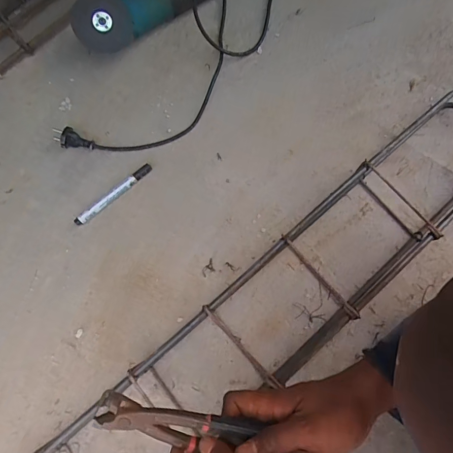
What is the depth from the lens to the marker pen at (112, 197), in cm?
58.7
